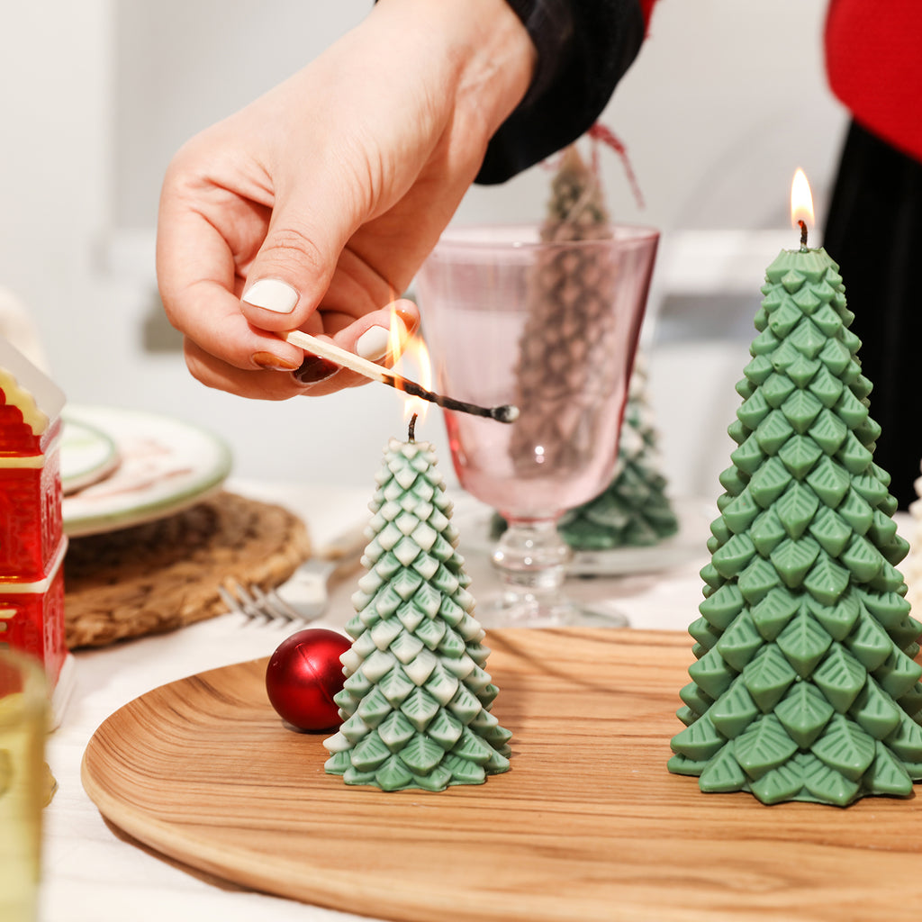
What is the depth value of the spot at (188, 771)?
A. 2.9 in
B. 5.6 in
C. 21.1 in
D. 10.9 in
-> C. 21.1 in
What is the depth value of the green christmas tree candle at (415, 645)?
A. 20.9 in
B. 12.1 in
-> A. 20.9 in
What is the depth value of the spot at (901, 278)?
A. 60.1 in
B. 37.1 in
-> B. 37.1 in
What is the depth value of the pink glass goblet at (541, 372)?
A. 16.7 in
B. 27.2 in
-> B. 27.2 in
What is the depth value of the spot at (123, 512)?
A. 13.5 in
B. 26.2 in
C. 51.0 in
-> B. 26.2 in
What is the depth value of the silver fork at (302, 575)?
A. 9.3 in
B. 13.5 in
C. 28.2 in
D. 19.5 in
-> C. 28.2 in
